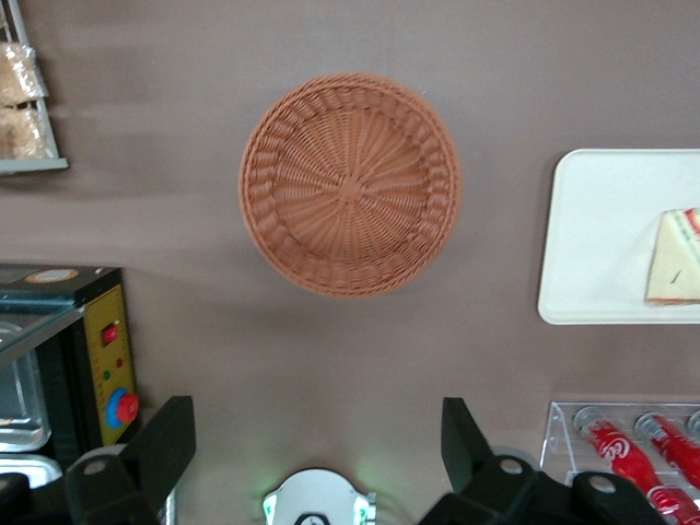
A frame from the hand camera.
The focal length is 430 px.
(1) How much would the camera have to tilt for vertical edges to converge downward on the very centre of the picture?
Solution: 15 deg
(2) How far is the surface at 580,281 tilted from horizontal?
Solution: 0 deg
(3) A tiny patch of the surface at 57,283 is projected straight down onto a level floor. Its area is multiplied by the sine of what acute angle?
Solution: 1 deg
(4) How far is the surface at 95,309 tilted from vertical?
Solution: 1 deg
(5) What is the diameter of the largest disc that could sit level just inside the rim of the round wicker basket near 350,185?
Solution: 274 millimetres
